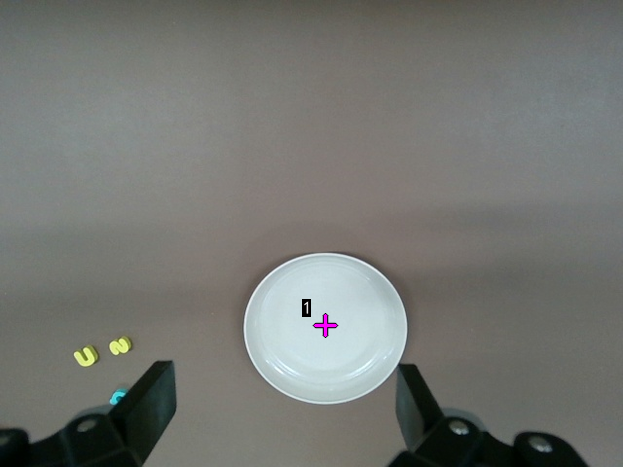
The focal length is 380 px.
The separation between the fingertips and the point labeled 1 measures 320 mm.
